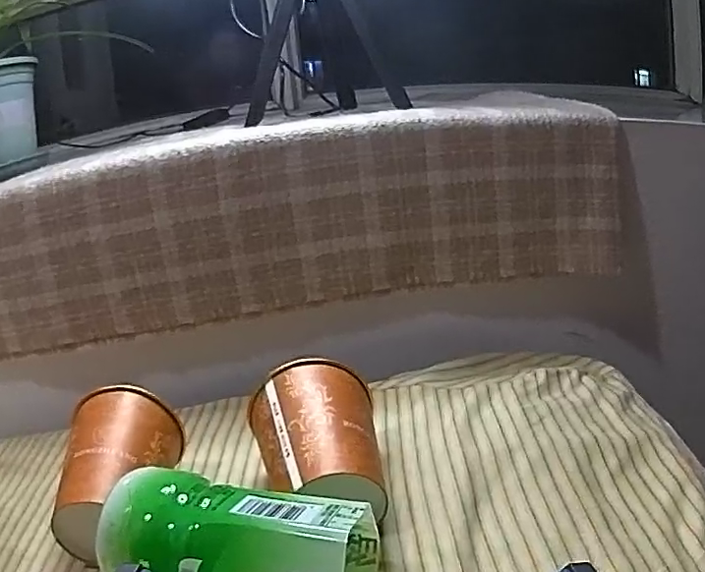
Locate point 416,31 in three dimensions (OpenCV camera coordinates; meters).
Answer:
(0.122, -0.510, 1.125)

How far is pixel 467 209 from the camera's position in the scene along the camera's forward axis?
1.401 ft

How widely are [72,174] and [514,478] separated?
0.351 metres

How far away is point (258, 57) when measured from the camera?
43.68 inches

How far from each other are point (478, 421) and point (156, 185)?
0.864ft

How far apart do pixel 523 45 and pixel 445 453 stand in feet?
3.491

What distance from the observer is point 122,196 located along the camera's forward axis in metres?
0.397

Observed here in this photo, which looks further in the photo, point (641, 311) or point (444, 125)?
point (641, 311)

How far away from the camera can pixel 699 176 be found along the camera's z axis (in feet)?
1.452

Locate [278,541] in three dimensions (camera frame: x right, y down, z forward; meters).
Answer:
(-0.028, 0.094, 0.210)

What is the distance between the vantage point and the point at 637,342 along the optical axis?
19.35 inches

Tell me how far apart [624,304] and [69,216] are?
440 mm

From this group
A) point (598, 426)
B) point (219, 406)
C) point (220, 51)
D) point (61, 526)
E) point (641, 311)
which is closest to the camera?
point (61, 526)

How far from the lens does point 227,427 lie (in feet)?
1.321

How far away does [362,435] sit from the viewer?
28.9 cm

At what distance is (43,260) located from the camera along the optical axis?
400 mm

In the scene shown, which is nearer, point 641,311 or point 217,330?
point 217,330
